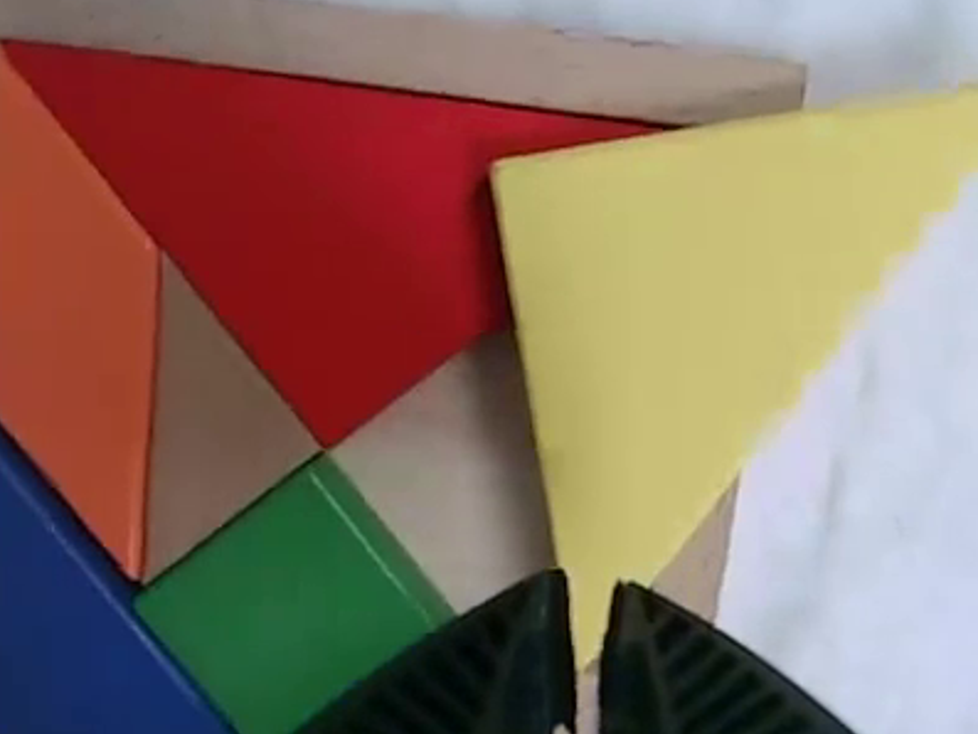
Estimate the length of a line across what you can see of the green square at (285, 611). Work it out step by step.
True size ~ 3.6 cm
Endpoints: (193, 683), (388, 532)
Size in the image = sqrt((388 - 193)**2 + (683 - 532)**2) = 247 px
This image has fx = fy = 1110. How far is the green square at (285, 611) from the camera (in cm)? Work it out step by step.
Depth = focal length * true size / size in the image = 1110 * 3.6 / 247 = 16.2 cm
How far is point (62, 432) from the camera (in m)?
0.16
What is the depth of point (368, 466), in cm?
16.2
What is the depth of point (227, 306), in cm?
15.6
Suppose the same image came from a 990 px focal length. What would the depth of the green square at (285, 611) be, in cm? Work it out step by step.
Depth = focal length * true size / size in the image = 990 * 3.6 / 247 = 14.4 cm
